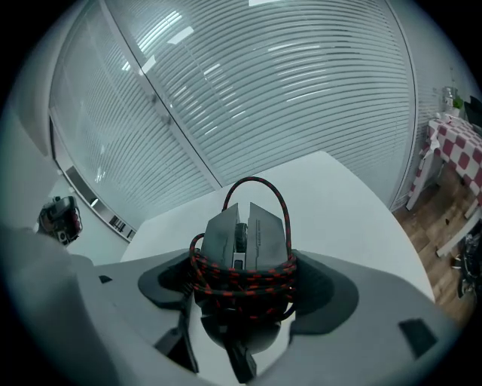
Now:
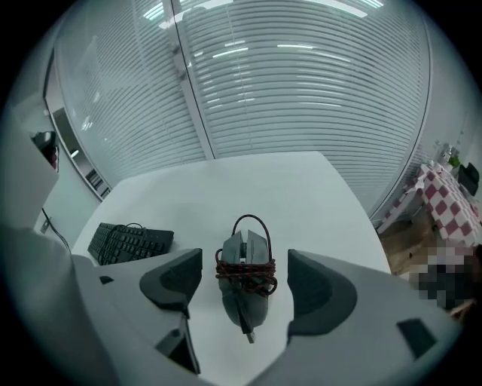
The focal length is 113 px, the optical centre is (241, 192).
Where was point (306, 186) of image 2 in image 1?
[314, 198]
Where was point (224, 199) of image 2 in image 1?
hidden
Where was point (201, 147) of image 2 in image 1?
[206, 179]
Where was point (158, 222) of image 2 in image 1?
hidden
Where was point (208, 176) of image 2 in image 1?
[216, 208]
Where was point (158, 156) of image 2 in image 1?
[169, 197]
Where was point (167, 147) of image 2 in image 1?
[175, 187]
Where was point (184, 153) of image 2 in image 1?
[191, 189]
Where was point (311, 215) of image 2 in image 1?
[324, 232]
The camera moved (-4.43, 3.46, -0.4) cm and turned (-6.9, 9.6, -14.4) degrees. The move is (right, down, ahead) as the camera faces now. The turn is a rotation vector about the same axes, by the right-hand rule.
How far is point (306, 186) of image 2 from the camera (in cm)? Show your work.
In image 1: (314, 198)
Lens distortion: too large to triangulate
Estimated depth ≈ 26.2 cm
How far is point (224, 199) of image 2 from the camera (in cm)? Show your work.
In image 1: hidden, so can't triangulate
Estimated depth ≈ 27.9 cm
